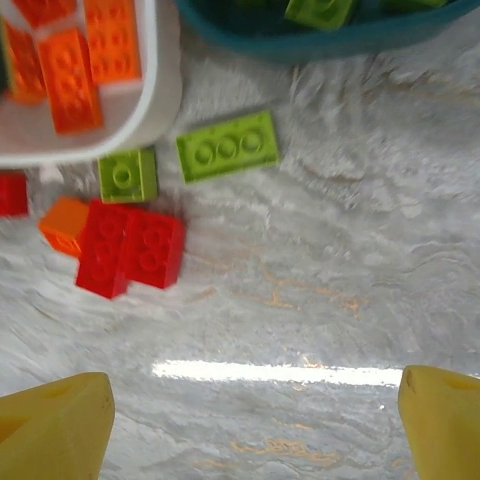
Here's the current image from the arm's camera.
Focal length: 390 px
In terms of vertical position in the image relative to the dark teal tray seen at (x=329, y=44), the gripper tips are further down.
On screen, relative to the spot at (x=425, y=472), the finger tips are higher.
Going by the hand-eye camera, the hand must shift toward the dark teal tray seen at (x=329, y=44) up.
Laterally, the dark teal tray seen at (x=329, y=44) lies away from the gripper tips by 4cm right.
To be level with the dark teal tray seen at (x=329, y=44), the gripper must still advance 13cm.
